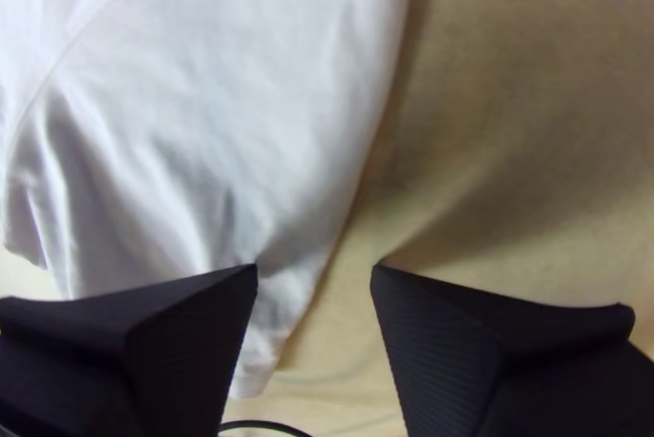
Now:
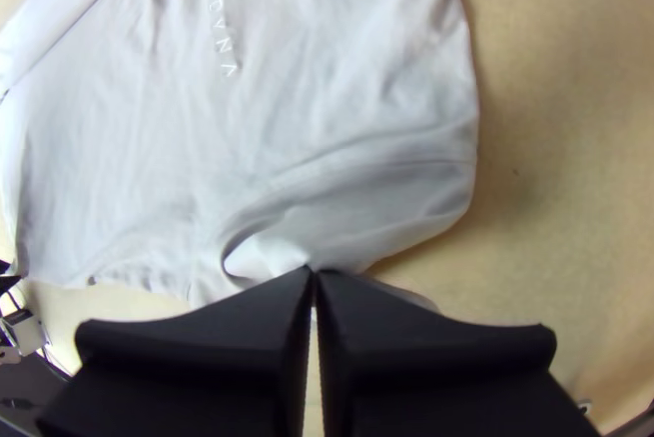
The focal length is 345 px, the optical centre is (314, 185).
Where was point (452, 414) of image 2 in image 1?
on the gripper
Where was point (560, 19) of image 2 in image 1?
out of view
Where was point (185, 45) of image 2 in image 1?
out of view
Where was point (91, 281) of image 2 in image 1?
out of view
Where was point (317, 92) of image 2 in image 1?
out of view
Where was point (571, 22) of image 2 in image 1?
out of view
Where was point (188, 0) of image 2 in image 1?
out of view
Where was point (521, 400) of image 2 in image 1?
on the gripper
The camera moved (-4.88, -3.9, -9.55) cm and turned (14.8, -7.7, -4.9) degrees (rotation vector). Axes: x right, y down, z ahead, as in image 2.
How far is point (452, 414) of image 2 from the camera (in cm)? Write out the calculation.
Match in image 1: it moves with the camera, so can't triangulate
Depth by eye ≈ 3.3 cm
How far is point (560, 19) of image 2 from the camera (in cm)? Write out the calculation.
Match in image 1: out of view, so can't triangulate
Depth by eye ≈ 14.0 cm
